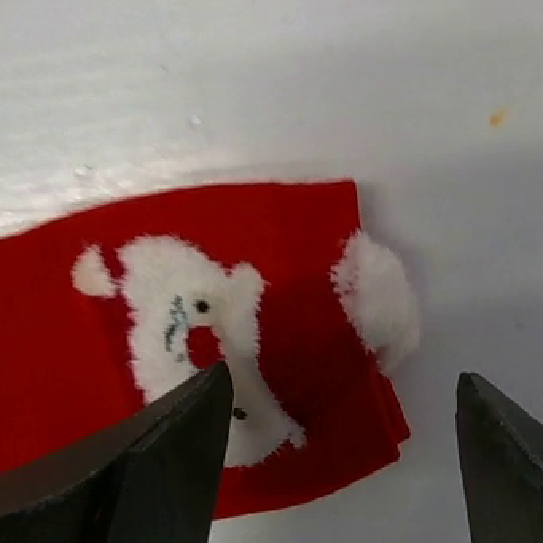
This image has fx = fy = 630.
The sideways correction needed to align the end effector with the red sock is 8.4 cm left.
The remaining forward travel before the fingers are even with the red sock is 1.3 cm.
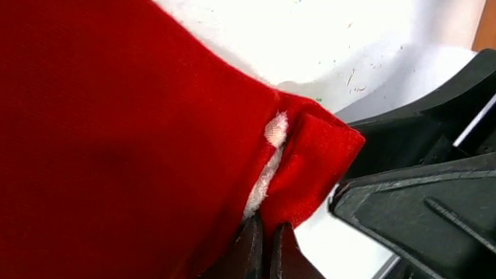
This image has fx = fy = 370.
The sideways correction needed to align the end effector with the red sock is 3.5 cm left.
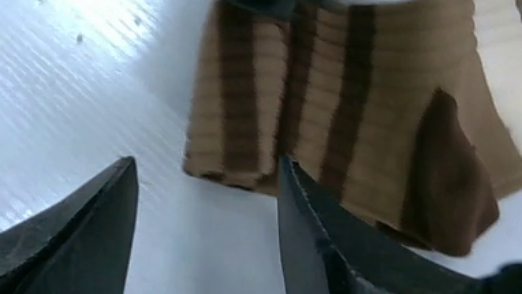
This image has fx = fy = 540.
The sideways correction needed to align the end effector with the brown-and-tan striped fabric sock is 7.7 cm right.
